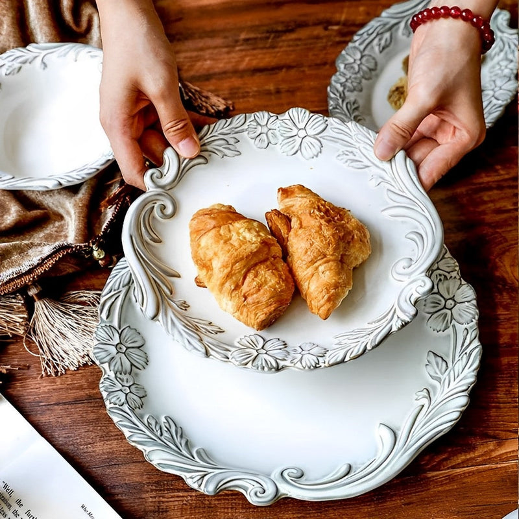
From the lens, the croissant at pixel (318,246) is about 57.1 cm away.
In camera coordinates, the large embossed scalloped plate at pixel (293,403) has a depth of 60.2 cm.
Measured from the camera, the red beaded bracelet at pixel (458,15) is 64.9 cm away.
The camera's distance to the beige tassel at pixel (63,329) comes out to 65.0 cm.
